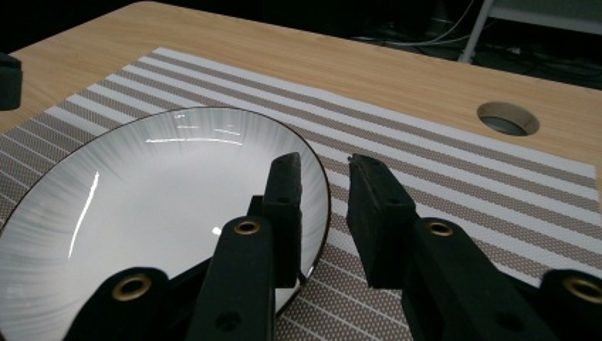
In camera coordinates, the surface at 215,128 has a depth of 0.237 metres.
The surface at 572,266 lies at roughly 0.175 metres from the camera.
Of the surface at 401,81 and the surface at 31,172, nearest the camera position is the surface at 31,172.
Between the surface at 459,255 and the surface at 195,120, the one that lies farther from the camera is the surface at 195,120.
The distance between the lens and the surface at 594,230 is 0.190 metres.
